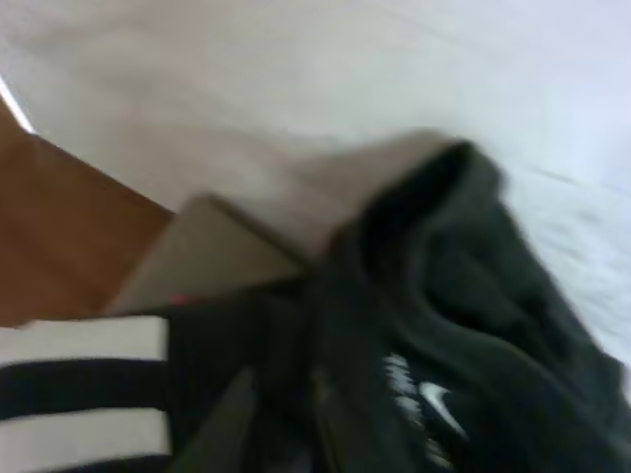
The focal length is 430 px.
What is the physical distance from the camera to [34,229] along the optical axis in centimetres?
32.9

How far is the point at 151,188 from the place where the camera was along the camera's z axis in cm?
33.7

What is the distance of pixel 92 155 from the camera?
350mm

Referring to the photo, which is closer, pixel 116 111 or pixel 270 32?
pixel 270 32

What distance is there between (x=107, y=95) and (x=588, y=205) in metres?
0.268

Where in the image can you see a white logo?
(441,405)

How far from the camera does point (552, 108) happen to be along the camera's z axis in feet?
0.449

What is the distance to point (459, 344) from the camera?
0.142 metres

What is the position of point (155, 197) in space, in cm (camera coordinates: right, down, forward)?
(-13.2, -3.2, 34.5)

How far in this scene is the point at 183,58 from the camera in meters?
0.205

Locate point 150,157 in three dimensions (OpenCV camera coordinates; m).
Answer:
(-0.118, -0.057, 0.298)

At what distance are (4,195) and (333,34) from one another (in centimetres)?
33.2

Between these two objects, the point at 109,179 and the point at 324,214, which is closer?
the point at 324,214

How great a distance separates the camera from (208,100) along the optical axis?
220 millimetres

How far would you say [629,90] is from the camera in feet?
0.402

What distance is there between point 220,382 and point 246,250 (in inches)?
4.83

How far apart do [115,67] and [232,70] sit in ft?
0.305

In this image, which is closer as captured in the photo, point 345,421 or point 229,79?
point 345,421
